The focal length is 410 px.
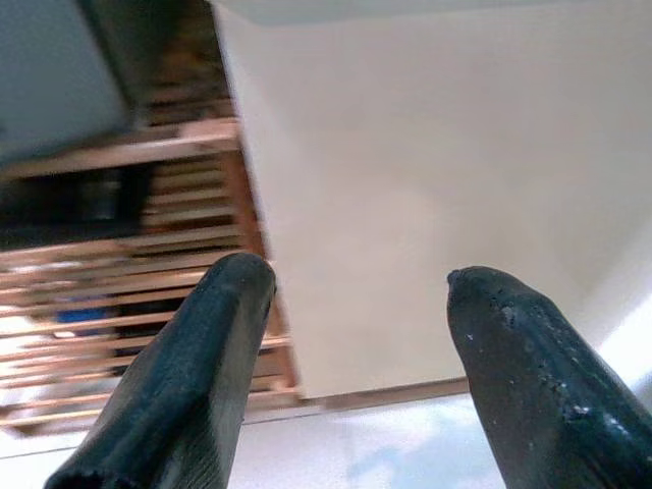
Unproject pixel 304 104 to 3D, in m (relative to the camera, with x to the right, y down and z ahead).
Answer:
(-0.017, -0.105, 0.315)

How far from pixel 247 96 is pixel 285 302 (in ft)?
0.897

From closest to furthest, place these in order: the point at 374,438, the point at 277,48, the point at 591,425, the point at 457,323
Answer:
the point at 591,425
the point at 457,323
the point at 277,48
the point at 374,438

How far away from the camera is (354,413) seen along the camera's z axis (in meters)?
0.820

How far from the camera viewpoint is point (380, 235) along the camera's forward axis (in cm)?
43.2

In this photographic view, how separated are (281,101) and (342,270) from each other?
21.8cm

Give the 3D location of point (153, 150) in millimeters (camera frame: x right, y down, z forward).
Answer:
(-155, -82, 368)

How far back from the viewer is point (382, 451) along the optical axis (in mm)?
772

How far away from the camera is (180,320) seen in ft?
0.222

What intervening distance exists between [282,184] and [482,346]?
0.991 ft

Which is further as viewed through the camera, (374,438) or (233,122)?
(374,438)

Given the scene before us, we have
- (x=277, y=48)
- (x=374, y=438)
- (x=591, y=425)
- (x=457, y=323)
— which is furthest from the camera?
(x=374, y=438)

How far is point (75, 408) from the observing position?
839 millimetres

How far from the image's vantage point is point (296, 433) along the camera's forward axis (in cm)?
79.8

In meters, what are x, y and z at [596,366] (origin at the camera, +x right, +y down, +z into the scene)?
(0.041, 0.019, 0.061)

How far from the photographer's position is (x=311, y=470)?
2.485ft

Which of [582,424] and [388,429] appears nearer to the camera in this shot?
[582,424]

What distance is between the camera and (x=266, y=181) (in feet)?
1.194

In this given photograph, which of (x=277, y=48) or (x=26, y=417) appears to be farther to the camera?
(x=26, y=417)

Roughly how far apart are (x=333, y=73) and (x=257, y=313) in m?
0.253

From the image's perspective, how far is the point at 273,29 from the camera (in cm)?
27.3

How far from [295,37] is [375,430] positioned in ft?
2.406

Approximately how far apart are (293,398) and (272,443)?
9.2 cm
